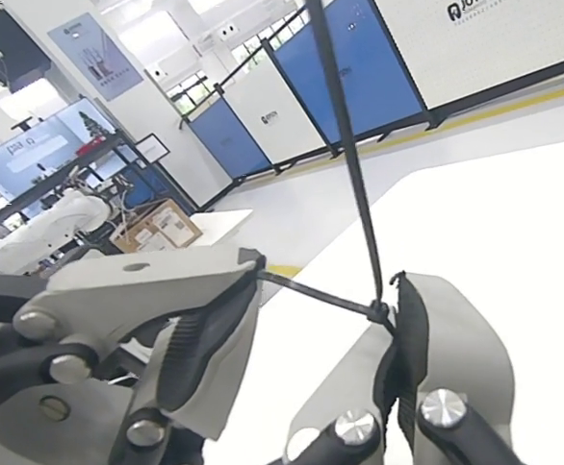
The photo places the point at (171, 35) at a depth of 5.72 m.
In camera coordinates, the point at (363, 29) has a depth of 3.03 m.
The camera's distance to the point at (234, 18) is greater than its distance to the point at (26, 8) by 0.75 m.
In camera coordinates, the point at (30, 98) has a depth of 5.31 m.
